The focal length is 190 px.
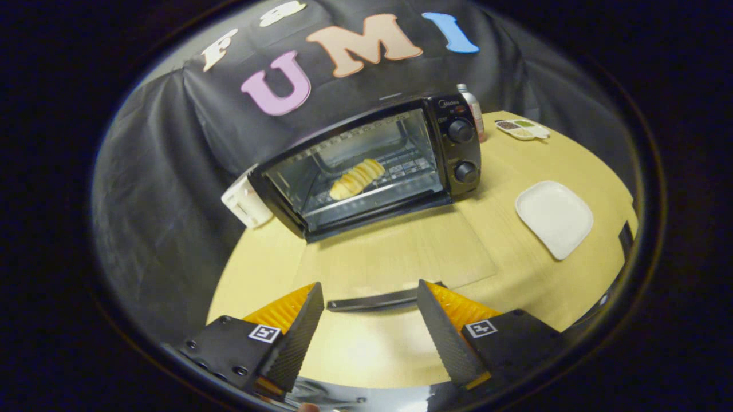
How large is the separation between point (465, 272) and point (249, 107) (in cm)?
93.2

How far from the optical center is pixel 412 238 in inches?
11.30

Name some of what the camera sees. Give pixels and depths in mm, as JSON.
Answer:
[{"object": "toaster oven", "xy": [366, 166], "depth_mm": 305}]

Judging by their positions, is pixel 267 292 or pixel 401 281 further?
pixel 267 292

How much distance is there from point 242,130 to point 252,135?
6.3 centimetres

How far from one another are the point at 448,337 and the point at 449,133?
0.256m

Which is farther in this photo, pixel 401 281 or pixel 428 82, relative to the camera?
pixel 428 82

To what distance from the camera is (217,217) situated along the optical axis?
57.2 cm

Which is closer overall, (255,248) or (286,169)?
(286,169)

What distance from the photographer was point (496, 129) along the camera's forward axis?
45.0 cm

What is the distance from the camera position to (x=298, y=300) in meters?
0.108

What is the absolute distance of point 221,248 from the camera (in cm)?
51.8

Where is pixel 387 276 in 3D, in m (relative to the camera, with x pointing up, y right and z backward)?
(-0.103, 0.025, -0.252)

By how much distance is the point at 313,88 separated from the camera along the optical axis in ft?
1.733

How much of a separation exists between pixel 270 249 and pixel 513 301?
48.9cm

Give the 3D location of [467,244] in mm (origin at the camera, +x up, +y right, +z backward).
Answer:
(-50, 140, -241)

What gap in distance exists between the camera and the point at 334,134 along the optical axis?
0.724 feet

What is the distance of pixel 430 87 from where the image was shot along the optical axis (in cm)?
52.8
